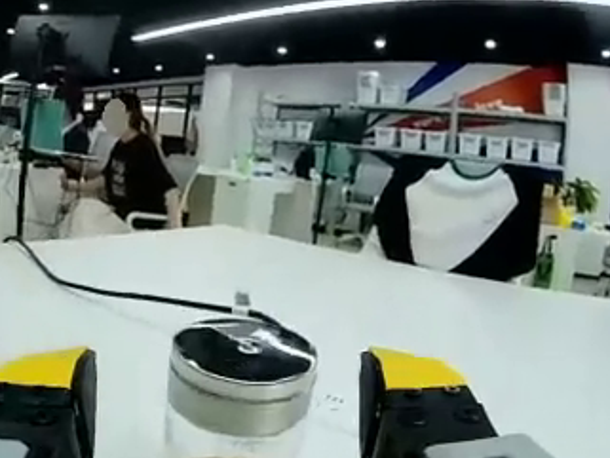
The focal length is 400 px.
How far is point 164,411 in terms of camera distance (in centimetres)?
26.4

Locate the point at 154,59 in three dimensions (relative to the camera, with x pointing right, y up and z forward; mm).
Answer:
(-2133, 2448, 5154)

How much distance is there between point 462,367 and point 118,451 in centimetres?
34.3

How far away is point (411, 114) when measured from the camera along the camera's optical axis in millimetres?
4917

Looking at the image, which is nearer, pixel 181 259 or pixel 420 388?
pixel 420 388

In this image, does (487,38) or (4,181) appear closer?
(4,181)

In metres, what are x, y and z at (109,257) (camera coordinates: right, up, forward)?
(-0.321, -0.054, 0.610)

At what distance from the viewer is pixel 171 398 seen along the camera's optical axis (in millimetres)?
133

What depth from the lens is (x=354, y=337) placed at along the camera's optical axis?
46.3cm

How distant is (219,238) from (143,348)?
0.564 metres

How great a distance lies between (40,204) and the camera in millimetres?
1770

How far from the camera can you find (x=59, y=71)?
1568 millimetres

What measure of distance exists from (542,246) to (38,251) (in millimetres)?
2479

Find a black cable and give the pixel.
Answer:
(128, 295)

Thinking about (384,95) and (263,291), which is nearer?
(263,291)

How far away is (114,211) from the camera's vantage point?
1871mm

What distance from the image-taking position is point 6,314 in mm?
329

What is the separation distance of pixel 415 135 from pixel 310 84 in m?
1.709
